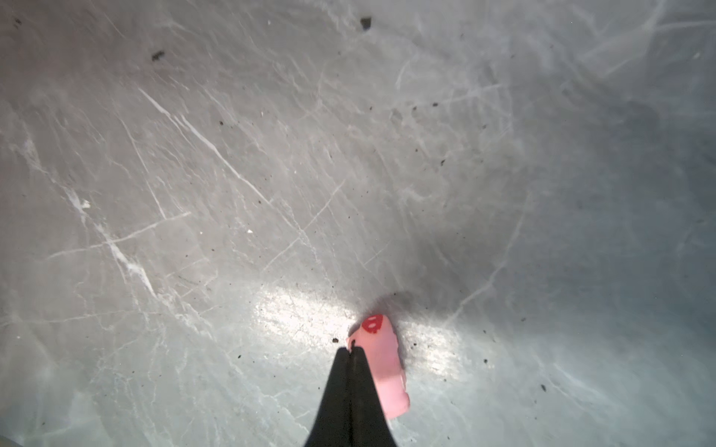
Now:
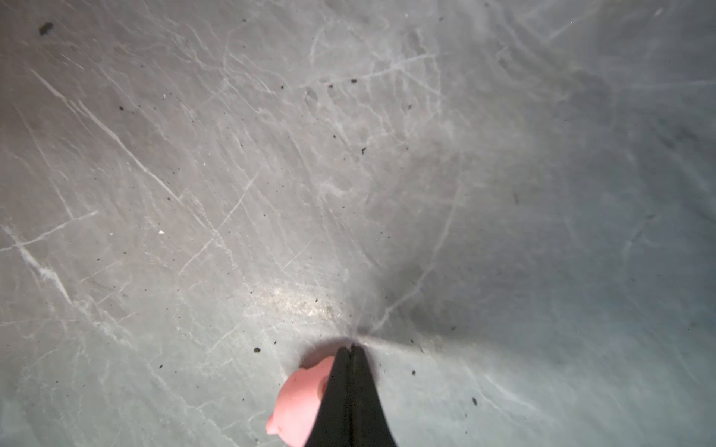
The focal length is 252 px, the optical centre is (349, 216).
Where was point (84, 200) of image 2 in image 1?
[178, 202]
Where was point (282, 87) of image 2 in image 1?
[370, 108]
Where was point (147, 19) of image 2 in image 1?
[252, 50]
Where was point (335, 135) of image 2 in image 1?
[417, 149]
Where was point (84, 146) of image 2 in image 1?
[182, 154]
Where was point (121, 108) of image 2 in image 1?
[221, 123]
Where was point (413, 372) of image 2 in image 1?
[485, 360]
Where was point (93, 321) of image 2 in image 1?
[176, 313]
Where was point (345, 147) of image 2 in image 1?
[426, 159]
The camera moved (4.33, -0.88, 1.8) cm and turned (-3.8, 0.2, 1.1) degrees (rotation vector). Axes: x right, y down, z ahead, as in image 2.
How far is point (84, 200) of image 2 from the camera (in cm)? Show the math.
Match in image 1: (178, 202)
Lens distortion: small
With the camera's turn undone = (178, 202) rotated by (3.8, -0.2, -1.1) degrees = (175, 188)
Shift in x = 175 − 84 = 91 px
Pixels from centre = 175 − 349 = -174 px
Depth = (focal length × move right − pixels from centre × move ahead) ÷ shift = (252 × 4.33 − (-174) × 1.8) ÷ 91 = (1091.16 − (-313.2)) ÷ 91 = 1404.36 ÷ 91 = 15.4 cm
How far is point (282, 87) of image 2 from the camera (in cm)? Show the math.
Match in image 1: (370, 108)
Lens distortion: small, but non-square pixels can throw off triangulation
Estimated depth ≈ 12.3 cm
